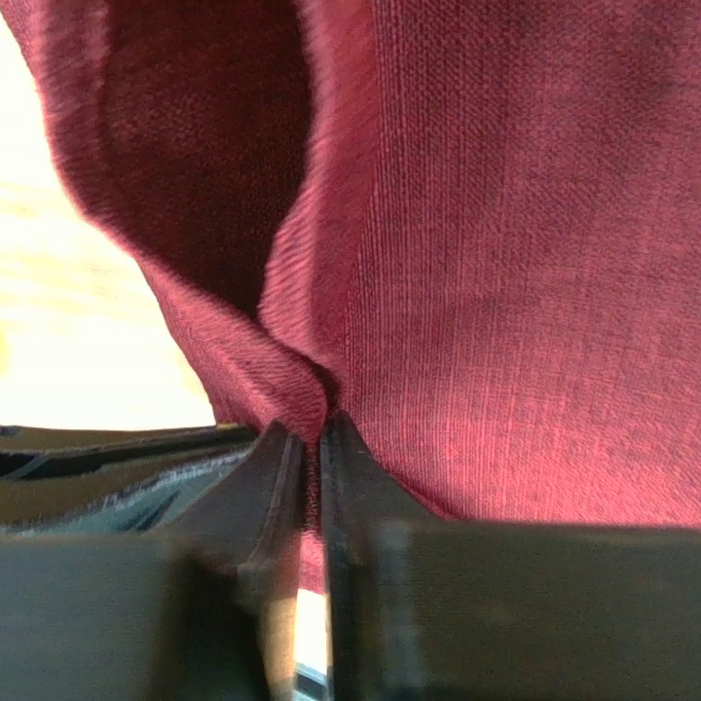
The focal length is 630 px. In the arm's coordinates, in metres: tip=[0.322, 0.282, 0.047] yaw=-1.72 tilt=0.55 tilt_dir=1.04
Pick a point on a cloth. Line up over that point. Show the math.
Cloth: at (528, 227)
Going straight down, the gripper lands at: (343, 375)
Offset right in the image ≈ 0.035 m
Offset up in the image ≈ 0.049 m
Image right, in the arm's axes = (cos(yaw), sin(yaw)) = (cos(-1.72), sin(-1.72)) = (-0.149, -0.989)
Image up, in the arm's axes = (-sin(yaw), cos(yaw)) = (0.989, -0.149)
Move = offset right * image right + offset up * image up = 0.035 * (-0.149, -0.989) + 0.049 * (0.989, -0.149) = (0.043, -0.042) m
New position = tip + move = (0.322, 0.282) + (0.043, -0.042) = (0.365, 0.240) m
Length of the move = sqrt(0.043^2 + (-0.042)^2) = 0.060 m
Lined up before moving (within 0.02 m)? 0.060 >= 0.02, so no
